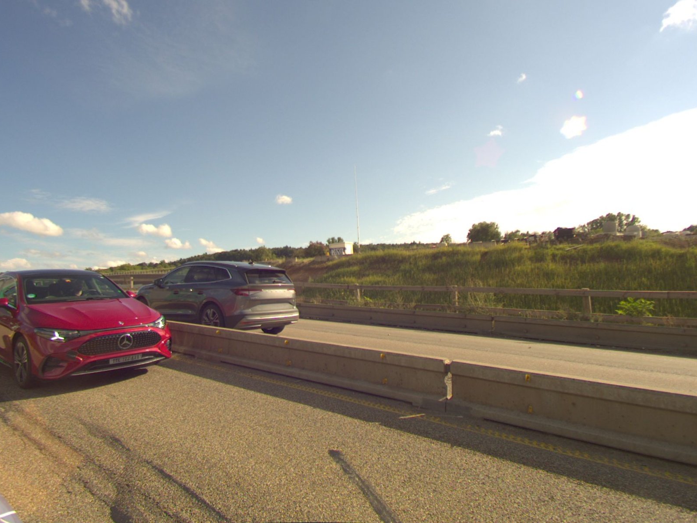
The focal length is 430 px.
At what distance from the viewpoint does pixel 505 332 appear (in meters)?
11.1

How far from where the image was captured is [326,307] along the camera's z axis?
7514mm

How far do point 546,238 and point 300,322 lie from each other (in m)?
50.6

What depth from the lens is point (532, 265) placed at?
1734 inches

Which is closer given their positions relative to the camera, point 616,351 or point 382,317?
point 616,351

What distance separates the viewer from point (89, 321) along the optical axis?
5.90m

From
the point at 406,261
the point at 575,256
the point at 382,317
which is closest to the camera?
the point at 382,317

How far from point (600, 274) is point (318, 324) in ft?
126

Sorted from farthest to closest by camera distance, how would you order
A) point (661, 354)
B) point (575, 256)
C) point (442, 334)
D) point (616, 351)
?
point (575, 256) → point (442, 334) → point (616, 351) → point (661, 354)

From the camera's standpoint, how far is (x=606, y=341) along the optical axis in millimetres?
9927

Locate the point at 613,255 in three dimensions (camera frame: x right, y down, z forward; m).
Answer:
(23.86, -0.52, 41.31)

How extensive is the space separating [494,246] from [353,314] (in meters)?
47.8

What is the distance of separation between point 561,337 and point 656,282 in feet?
104

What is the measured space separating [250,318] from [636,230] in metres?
51.9

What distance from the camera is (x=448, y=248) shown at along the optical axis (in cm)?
5476

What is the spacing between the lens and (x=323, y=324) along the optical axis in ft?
24.3

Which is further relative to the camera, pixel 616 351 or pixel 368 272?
pixel 368 272

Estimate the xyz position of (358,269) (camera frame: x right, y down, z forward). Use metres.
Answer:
(1.29, 1.12, 60.05)

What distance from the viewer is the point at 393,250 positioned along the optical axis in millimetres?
60530

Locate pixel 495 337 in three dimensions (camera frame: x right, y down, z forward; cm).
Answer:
(356, 181, 1095)

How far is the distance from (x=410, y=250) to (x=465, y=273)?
1411cm

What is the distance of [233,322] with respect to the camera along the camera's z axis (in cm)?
804
